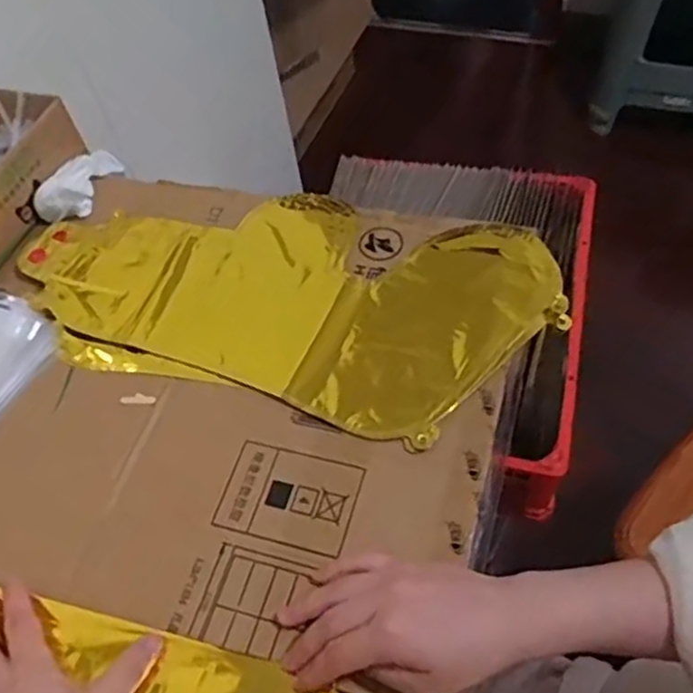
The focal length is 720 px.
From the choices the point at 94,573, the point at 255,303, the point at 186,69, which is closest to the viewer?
the point at 94,573

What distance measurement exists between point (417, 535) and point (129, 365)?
26.2 centimetres

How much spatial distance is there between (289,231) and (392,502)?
0.259 meters

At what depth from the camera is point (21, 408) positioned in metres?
0.556

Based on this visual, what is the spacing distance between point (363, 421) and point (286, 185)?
1.115 metres

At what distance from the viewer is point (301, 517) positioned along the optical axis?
18.96 inches

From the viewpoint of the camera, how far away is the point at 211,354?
1.854 ft

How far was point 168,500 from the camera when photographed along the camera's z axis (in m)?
0.503

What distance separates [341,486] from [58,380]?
0.797 ft

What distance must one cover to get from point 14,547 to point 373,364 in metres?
0.282

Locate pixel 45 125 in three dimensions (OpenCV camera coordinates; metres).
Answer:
(-0.277, -0.204, 0.664)

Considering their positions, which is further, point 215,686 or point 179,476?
point 179,476

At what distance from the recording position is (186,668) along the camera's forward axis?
0.432 metres

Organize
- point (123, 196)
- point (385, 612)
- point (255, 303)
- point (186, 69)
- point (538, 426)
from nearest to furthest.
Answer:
point (385, 612) → point (255, 303) → point (123, 196) → point (538, 426) → point (186, 69)

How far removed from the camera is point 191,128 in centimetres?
142.2

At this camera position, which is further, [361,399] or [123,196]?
[123,196]

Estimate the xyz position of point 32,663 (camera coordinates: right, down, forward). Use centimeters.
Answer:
(-18.2, 18.4, 41.9)

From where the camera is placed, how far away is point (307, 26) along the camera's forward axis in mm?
1569

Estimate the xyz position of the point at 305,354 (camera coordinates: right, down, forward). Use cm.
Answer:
(-3.1, 0.6, 55.2)

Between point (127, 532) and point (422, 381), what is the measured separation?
0.232m

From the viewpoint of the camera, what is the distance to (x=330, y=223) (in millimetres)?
638

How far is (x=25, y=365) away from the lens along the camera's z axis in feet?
1.879

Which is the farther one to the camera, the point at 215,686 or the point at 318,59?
the point at 318,59
